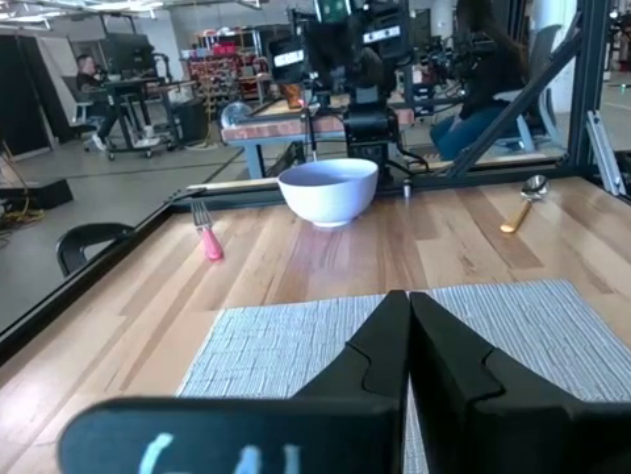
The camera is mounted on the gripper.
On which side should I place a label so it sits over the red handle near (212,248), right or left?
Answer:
left
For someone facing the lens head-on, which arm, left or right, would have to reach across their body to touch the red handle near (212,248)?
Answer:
left
